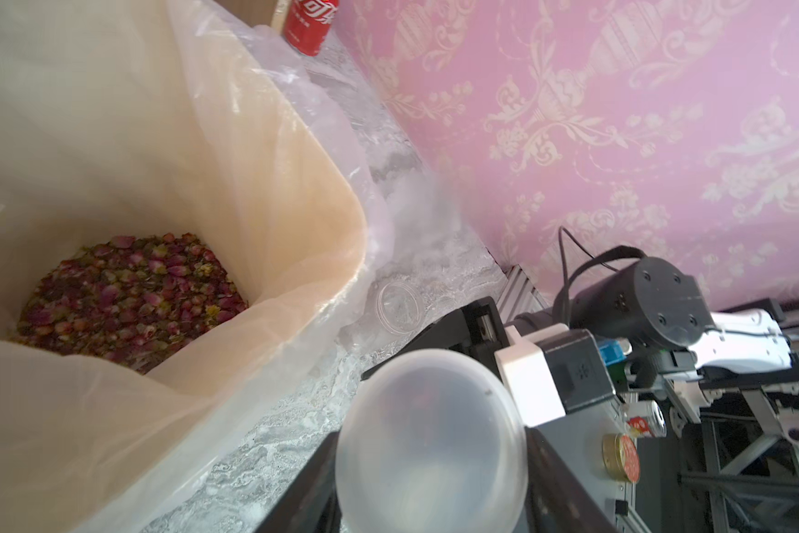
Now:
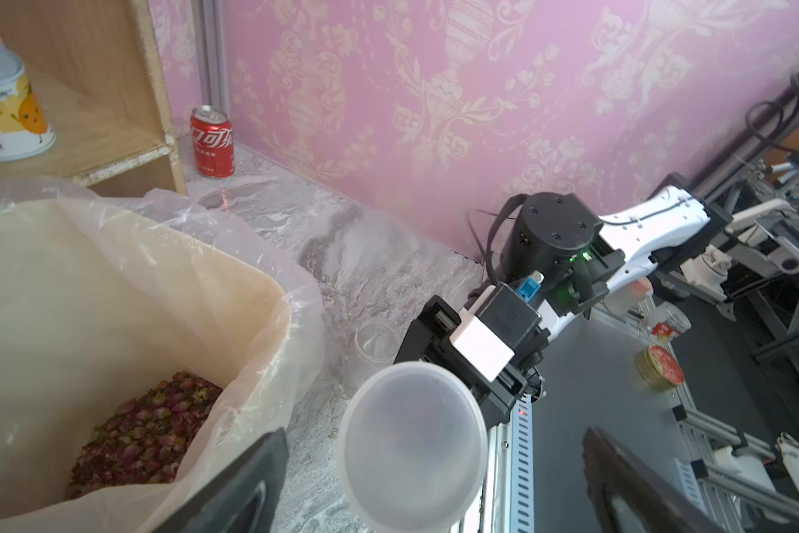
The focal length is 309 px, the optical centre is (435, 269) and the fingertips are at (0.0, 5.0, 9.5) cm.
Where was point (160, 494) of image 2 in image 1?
[168, 402]
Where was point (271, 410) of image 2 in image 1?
[313, 353]
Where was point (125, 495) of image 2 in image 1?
[119, 380]
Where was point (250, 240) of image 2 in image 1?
[350, 143]
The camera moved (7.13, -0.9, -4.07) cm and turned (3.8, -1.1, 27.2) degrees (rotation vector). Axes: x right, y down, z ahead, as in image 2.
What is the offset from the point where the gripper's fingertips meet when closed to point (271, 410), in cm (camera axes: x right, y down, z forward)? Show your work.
Match in image 1: (313, 353)
Lens distortion: small
Corrected for the turn = (313, 353) rotated by (-3.8, 1.1, -27.2) degrees = (374, 421)
Shift in x = 374 - 271 = 103 px
Pixels from centre = 374 - 435 = -61 px
Depth = (focal length * move right - pixels from centre * move ahead) / shift = (309 * 7.13 - (-61) * (-4.07)) / 103 = (2203.17 - 248.27) / 103 = 1954.9 / 103 = 19.0 cm
Right of the camera: about -10.1 cm
Down from the camera: about 8.1 cm
Offset = (right, down, depth) - fingertips = (-10.1, 8.1, 19.0) - (0.0, 5.0, 9.5) = (-10.1, 3.1, 9.5) cm
Would the fingertips close on that exact spot? no
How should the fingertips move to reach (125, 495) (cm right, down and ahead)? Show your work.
Match in image 1: (119, 380)
Lens distortion: small
Corrected for the turn = (119, 380) rotated by (-3.8, 1.1, -27.2) degrees = (210, 537)
Shift in x = 210 - 125 = 85 px
Pixels from centre = 210 - 435 = -225 px
Depth = (focal length * move right - pixels from centre * move ahead) / shift = (309 * 7.13 - (-225) * (-4.07)) / 85 = (2203.17 - 915.75) / 85 = 1287.42 / 85 = 15.1 cm
Right of the camera: about -15.2 cm
Down from the camera: about 10.4 cm
Offset = (right, down, depth) - fingertips = (-15.2, 10.4, 15.1) - (0.0, 5.0, 9.5) = (-15.2, 5.4, 5.6) cm
Would the fingertips close on that exact spot? no
